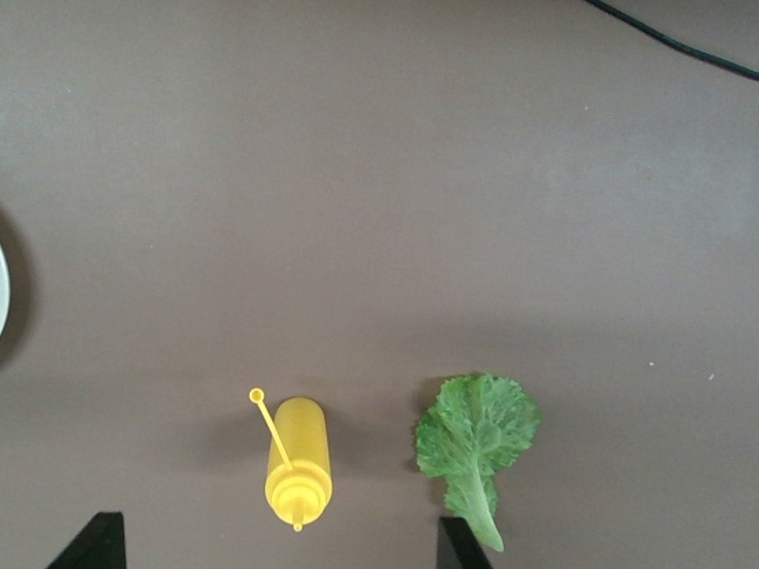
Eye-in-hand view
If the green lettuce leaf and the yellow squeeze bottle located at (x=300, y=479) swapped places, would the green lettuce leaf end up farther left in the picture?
Yes.
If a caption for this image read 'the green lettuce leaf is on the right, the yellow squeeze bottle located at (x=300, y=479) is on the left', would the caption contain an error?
No.
